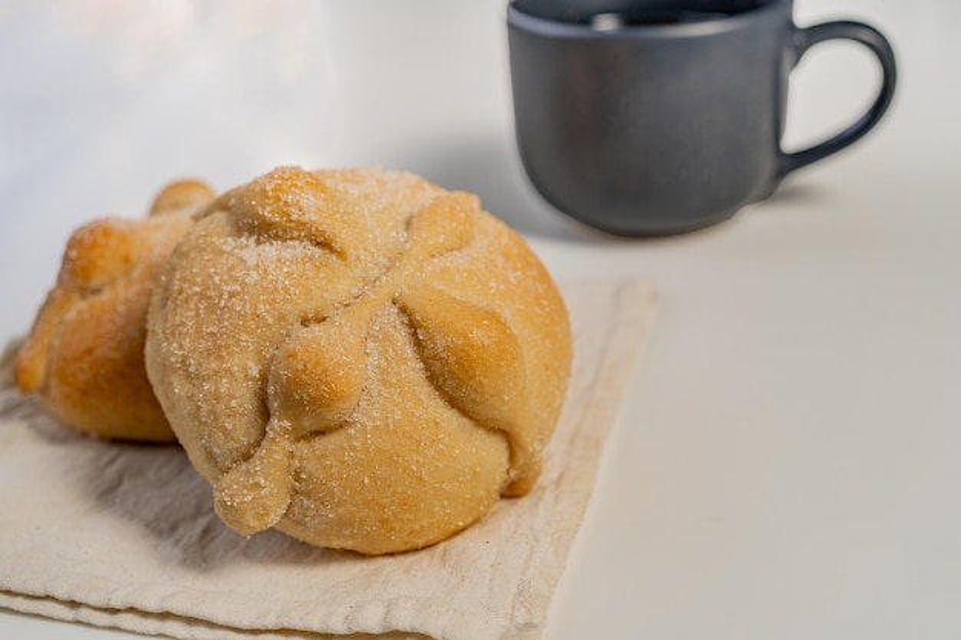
Prompt: Am I right that the round sugar-coated bread at (358, 358) is closer to the camera than the mug handle, or not? Reply YES or NO.
Response: YES.

Prompt: Which is at less depth: the spot at pixel (211, 154) or the spot at pixel (608, 382)?
Response: The spot at pixel (608, 382).

Prompt: How far off is the spot at pixel (468, 442) from whoever took this picture?
Response: About 49.3 centimeters.

Prompt: the depth at the spot at pixel (250, 330)?
Response: About 49.0 centimeters.

Prompt: I'm wondering how far the round sugar-coated bread at (358, 358) is from the mug handle at (875, 108).
Response: About 26.8 centimeters.

